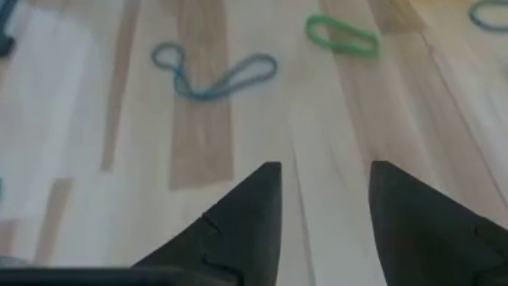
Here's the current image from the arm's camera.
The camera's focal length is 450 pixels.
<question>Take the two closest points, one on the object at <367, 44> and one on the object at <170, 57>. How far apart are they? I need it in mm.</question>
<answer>39</answer>
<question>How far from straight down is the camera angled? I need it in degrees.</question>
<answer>37</answer>
